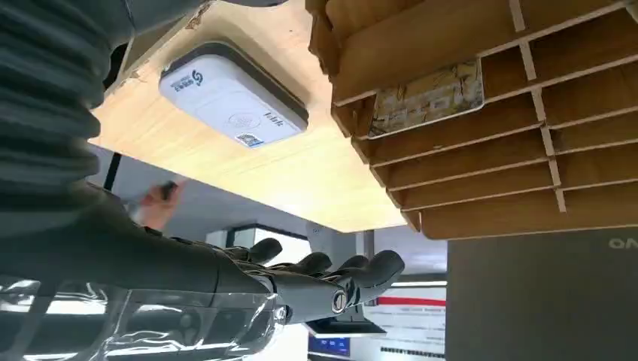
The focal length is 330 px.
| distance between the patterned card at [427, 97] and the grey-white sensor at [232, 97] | 18.1 centimetres |
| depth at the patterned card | 15.6 centimetres |
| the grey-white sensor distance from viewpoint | 28.1 centimetres |
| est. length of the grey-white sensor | 12.6 centimetres |
